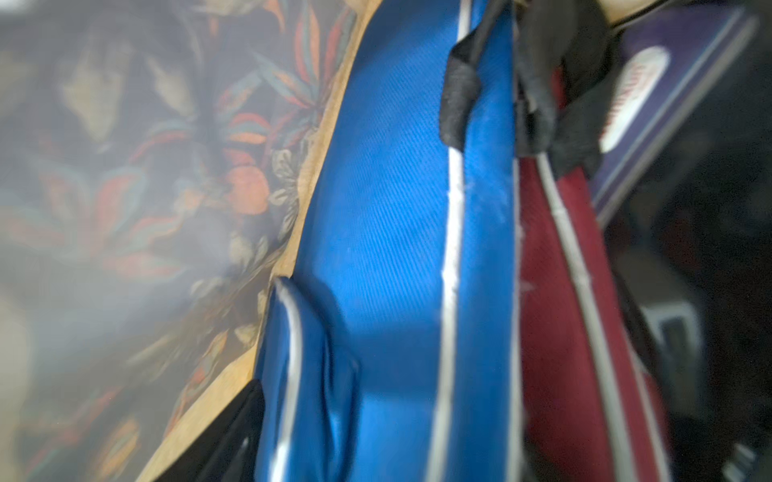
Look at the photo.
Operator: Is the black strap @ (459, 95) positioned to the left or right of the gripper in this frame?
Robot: Right.
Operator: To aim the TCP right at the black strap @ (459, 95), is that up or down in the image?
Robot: Up.
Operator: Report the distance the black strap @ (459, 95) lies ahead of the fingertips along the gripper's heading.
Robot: 2.7 centimetres.
